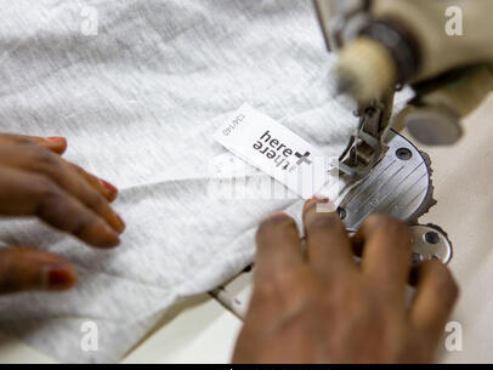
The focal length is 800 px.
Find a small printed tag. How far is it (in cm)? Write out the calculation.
Position in the image: (276, 151)
Endpoints: (226, 121), (326, 182)
Size in pixels = √((326 − 226)² + (182 − 121)²) = 117 px
Actual size ≈ 4.8 cm
Depth = focal length × actual size ÷ size in pixels = 800 × 4.8 ÷ 117 = 32.8 cm
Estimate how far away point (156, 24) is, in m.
0.351
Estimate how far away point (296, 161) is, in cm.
32.6
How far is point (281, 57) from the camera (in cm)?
35.2
